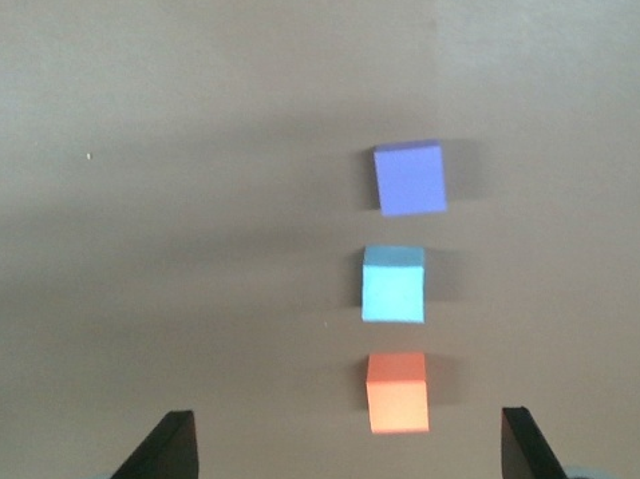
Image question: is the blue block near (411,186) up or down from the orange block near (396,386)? Up.
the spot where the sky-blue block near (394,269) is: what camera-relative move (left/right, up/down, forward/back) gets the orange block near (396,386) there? Left: 0.4 centimetres, up: 12.6 centimetres and back: 4.3 centimetres.
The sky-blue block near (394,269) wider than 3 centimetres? Yes.
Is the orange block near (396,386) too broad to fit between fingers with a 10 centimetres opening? No.
